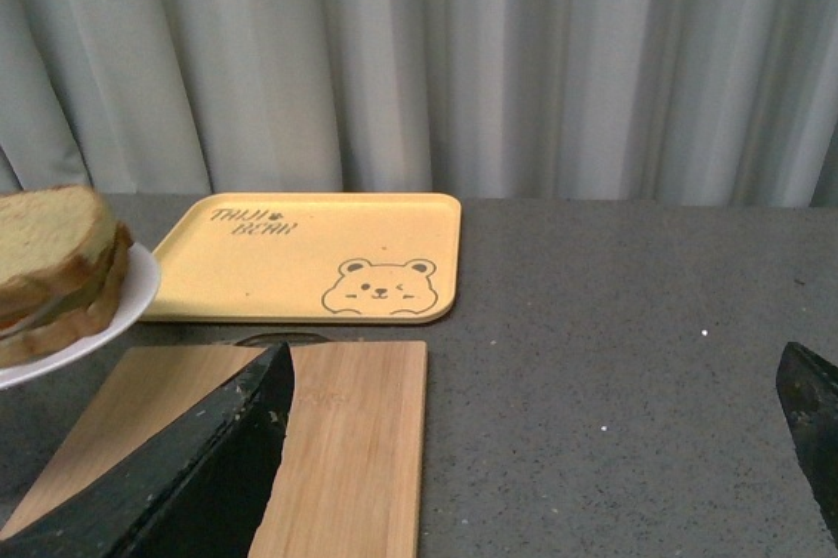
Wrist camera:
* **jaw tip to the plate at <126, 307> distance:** 360 millimetres
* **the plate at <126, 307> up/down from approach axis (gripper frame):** 164 millimetres down
